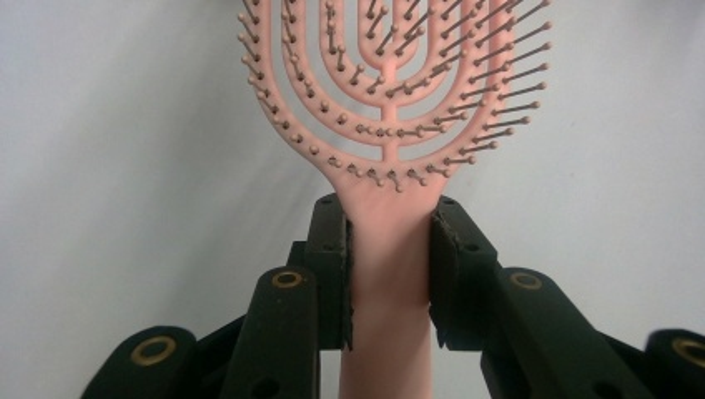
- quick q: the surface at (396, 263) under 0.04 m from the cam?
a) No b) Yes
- a)
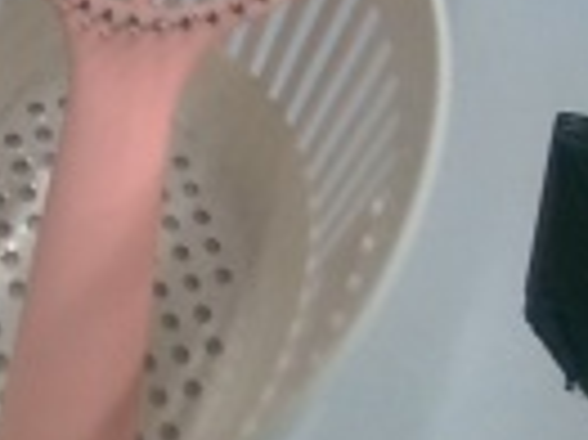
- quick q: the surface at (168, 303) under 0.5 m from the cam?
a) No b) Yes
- b)
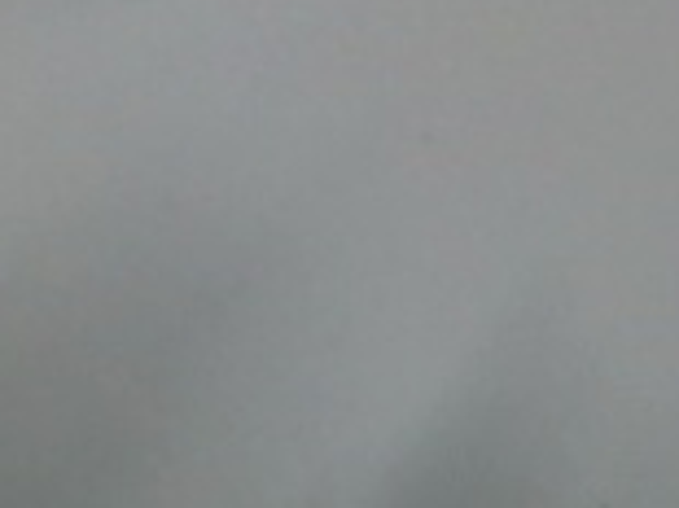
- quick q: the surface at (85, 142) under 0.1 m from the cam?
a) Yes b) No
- b)
